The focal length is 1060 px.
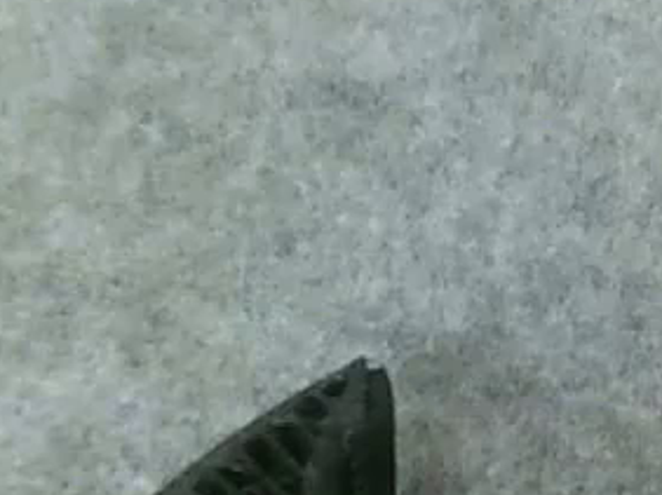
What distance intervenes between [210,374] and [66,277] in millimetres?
21

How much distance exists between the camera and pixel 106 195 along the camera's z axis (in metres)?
0.14

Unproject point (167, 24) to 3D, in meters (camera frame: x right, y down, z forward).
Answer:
(-0.020, -0.028, 0.139)

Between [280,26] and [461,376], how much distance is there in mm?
51

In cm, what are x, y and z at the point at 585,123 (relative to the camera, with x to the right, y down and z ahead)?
(3.4, -1.7, 14.0)

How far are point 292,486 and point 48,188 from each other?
53mm

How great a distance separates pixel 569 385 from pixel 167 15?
7.0cm

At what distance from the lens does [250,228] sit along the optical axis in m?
0.14

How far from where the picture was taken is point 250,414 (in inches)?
5.33

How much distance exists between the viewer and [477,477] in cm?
13.6

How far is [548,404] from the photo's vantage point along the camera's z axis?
0.14 meters

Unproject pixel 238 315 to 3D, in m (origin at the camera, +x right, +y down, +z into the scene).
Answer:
(-0.012, 0.009, 0.137)

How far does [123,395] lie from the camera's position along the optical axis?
136mm

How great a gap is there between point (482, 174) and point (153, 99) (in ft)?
0.14

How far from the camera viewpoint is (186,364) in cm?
13.6

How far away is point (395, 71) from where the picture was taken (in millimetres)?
140

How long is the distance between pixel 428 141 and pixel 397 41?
1.4 centimetres

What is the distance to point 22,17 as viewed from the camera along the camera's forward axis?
139 millimetres
